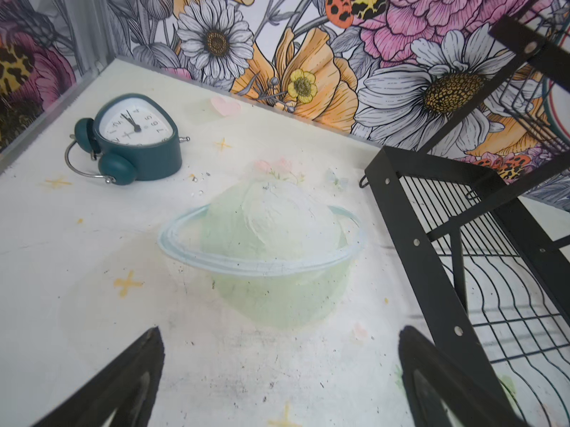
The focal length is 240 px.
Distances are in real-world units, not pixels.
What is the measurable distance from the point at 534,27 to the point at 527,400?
501 mm

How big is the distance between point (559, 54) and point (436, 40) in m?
0.25

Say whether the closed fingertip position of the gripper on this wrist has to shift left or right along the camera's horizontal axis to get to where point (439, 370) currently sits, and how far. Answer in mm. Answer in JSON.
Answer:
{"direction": "right", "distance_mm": 49}

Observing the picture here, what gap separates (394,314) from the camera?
11.99 inches

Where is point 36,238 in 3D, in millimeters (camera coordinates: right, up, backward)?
(-232, -22, -222)

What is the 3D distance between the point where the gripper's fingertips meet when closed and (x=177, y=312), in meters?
0.17

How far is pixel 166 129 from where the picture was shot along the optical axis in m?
0.27

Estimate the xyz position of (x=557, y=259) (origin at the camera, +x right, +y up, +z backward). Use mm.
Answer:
(429, -67, -385)

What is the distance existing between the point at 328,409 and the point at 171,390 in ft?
0.46

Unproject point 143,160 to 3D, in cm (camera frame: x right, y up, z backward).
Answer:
(-15.5, 5.5, -25.9)

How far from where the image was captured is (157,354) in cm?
9.1

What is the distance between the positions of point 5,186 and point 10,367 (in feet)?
0.54

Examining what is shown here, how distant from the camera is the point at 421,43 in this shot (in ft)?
1.30

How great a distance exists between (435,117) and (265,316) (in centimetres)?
50.4

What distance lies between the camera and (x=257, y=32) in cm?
39.4

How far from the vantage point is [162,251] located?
0.829ft

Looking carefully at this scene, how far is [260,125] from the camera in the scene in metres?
0.42

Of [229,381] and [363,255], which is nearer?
[229,381]

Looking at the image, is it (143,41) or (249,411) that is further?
(143,41)

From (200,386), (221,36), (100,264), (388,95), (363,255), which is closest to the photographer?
(200,386)

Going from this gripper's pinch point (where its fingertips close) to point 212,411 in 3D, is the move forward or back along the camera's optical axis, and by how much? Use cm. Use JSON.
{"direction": "forward", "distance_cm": 10.5}

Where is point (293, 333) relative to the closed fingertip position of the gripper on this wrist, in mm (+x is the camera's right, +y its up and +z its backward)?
(10, -68, -157)

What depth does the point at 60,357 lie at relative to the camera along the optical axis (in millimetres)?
188

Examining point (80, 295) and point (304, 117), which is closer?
point (80, 295)

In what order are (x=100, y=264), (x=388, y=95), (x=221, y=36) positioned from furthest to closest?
(x=388, y=95) > (x=221, y=36) > (x=100, y=264)

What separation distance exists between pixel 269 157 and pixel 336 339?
25.4cm

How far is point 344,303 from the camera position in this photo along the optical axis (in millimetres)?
289
